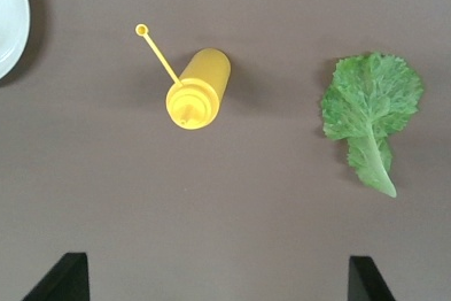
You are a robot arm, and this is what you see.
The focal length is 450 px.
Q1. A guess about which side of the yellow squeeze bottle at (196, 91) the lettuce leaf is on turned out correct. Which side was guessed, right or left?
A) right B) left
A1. A) right

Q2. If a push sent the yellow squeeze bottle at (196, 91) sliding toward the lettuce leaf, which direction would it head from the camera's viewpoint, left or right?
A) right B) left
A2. A) right

